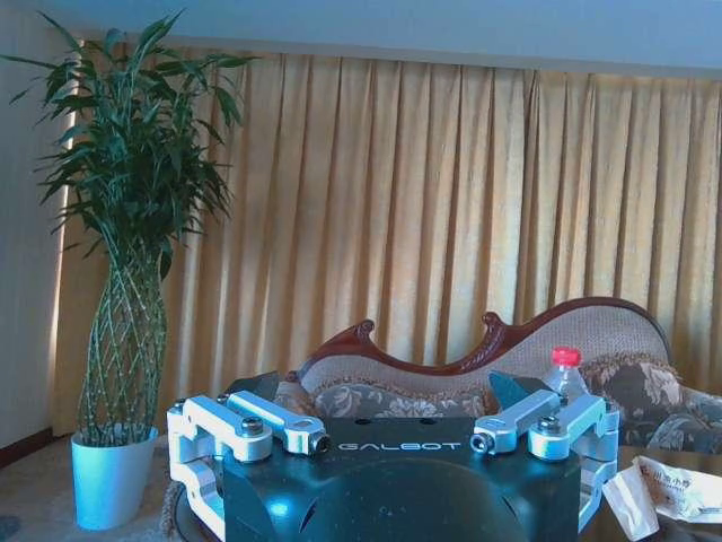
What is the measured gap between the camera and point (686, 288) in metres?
2.550

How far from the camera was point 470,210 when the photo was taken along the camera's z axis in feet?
8.327

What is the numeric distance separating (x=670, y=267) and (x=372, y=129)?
1888 mm

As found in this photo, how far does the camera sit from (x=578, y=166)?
2.570m

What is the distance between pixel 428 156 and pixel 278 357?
1.457 m

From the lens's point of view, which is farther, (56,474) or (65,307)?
(65,307)

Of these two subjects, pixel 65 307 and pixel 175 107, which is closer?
pixel 175 107

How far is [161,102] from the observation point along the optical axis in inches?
79.87

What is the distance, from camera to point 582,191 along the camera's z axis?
2.561 meters

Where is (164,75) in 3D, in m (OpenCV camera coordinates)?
(-0.919, -0.930, 2.039)

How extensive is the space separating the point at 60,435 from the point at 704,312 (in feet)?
12.442

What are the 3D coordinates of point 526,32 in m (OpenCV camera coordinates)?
(0.766, -1.147, 2.073)

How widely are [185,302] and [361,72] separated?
1675mm

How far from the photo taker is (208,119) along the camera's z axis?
2.582 meters

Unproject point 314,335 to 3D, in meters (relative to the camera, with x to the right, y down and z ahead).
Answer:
(-0.284, 0.344, 2.583)

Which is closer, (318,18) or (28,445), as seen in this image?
(318,18)

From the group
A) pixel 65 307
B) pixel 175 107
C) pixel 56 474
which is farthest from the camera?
pixel 65 307

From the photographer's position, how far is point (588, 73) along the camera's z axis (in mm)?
2576

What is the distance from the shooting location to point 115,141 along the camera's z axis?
5.787 feet

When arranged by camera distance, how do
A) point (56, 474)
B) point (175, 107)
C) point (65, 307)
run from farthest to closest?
point (65, 307), point (56, 474), point (175, 107)

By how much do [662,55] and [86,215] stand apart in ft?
9.209

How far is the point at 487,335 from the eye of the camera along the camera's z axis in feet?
6.614

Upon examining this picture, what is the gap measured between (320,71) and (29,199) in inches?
67.41
